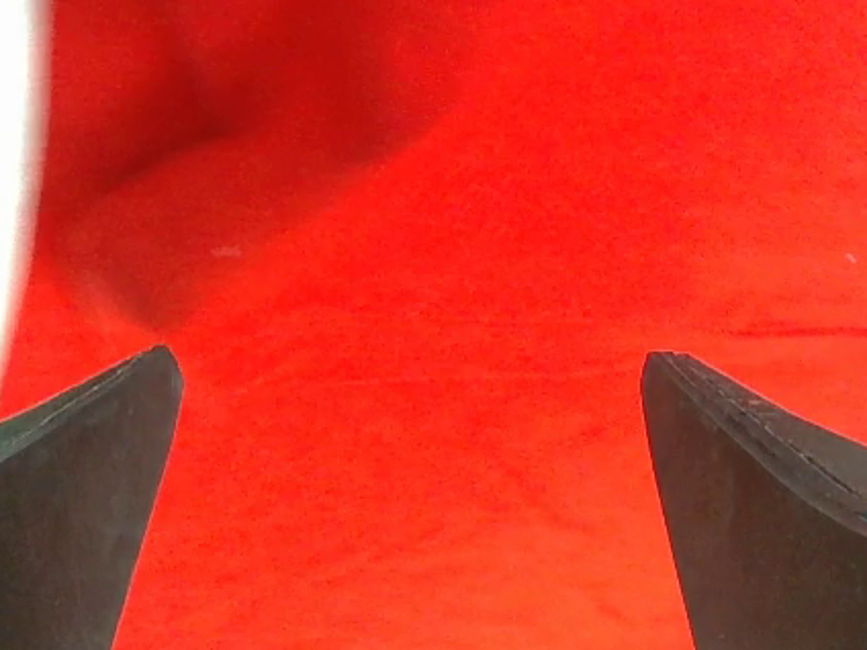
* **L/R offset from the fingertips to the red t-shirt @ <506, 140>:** Right 0.020 meters.
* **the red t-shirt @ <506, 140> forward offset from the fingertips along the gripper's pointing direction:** 0.063 meters.
